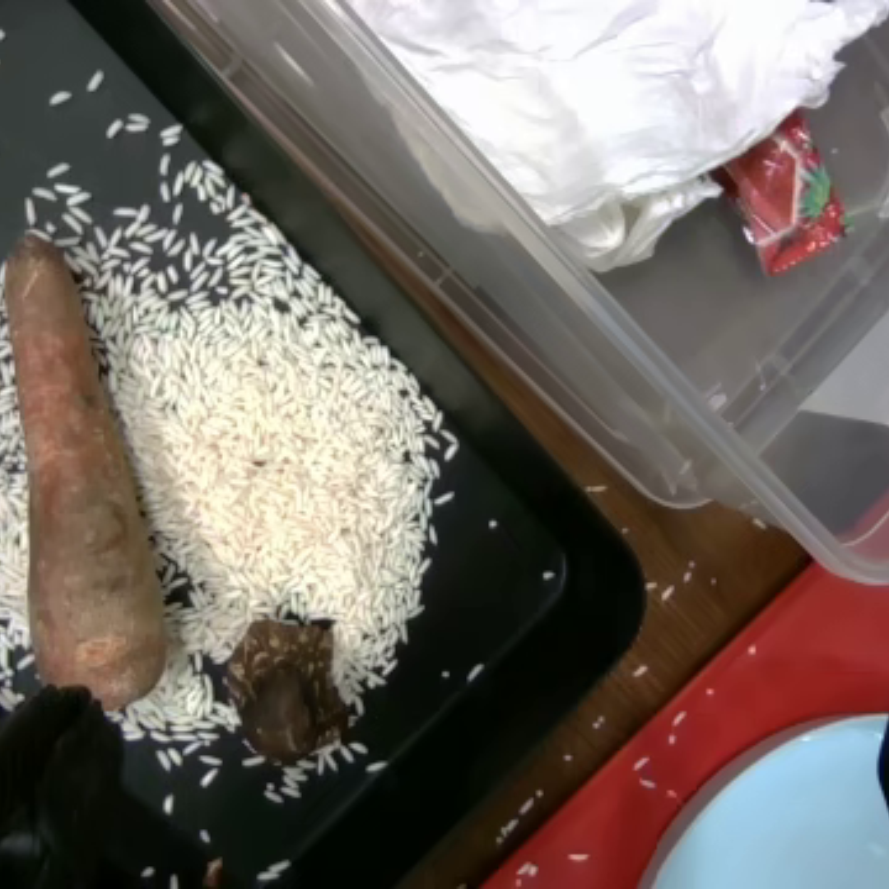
Operator: What forward advance puts the fingertips level with the black tray near column 500, row 593 (millimetres)?
Robot: 147
